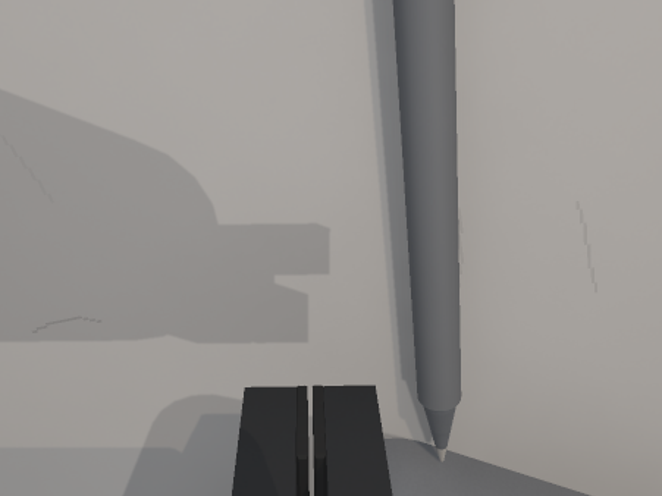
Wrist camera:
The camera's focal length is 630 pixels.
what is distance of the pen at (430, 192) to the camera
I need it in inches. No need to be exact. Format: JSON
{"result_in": 5}

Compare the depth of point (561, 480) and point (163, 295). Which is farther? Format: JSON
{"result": "point (561, 480)"}

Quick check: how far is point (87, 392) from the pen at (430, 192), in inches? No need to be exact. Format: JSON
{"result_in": 4}

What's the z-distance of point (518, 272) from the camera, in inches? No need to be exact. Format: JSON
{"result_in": 5}

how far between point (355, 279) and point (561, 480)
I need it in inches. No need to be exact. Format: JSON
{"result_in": 3}

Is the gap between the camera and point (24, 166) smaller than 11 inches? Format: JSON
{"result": true}

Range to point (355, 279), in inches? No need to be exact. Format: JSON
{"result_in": 5}

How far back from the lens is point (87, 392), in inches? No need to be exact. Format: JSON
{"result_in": 6}

